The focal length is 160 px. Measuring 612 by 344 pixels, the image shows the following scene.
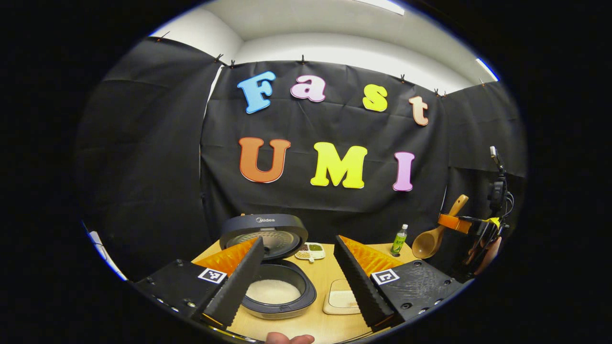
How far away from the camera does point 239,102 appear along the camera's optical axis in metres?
0.81

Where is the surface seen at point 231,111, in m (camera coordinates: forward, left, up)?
(0.808, 0.466, 0.452)

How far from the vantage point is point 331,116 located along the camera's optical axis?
2.733 feet

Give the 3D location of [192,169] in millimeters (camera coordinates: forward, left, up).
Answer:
(740, 682, 32)

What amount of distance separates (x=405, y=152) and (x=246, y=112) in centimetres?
104.7

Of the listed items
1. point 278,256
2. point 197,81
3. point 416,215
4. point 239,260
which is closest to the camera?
point 239,260

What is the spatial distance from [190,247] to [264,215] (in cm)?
88.8

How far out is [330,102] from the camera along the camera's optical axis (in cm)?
82.3

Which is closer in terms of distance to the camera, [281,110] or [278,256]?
[278,256]

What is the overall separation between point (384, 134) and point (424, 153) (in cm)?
32.6

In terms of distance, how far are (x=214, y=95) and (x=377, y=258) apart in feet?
3.86

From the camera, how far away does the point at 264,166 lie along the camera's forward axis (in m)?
0.85

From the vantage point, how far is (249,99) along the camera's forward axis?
804 millimetres

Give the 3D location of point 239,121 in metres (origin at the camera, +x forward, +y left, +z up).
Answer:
(0.821, 0.404, 0.368)

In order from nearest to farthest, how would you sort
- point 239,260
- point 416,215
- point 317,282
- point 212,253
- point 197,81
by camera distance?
1. point 239,260
2. point 317,282
3. point 212,253
4. point 197,81
5. point 416,215

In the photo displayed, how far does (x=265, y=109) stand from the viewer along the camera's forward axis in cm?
82.1

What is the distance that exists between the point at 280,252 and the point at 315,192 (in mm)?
532

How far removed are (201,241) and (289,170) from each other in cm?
83.5

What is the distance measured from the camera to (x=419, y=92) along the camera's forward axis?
773 millimetres

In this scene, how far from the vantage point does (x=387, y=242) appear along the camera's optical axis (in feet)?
2.74

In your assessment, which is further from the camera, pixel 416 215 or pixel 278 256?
pixel 416 215

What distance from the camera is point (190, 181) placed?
0.73 m

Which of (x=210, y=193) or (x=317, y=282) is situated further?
(x=210, y=193)
